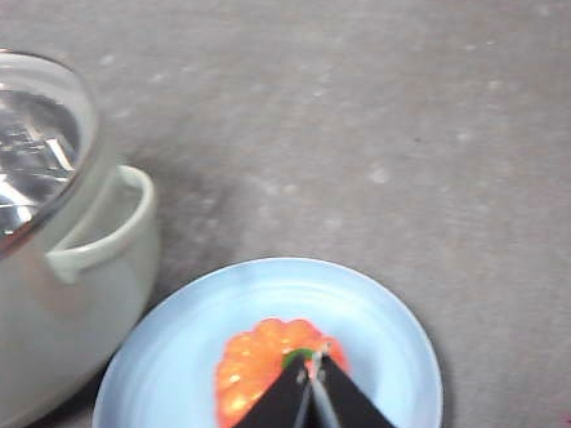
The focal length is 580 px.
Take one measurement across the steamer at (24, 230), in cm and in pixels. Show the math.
Actual size ≈ 23.7 cm
Opposite edges: (24, 54), (24, 427)
Size in the image = 427 - 54 = 373 px
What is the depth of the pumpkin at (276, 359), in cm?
31.6
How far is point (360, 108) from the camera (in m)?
0.552
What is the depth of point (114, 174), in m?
0.330
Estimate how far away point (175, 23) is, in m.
0.701
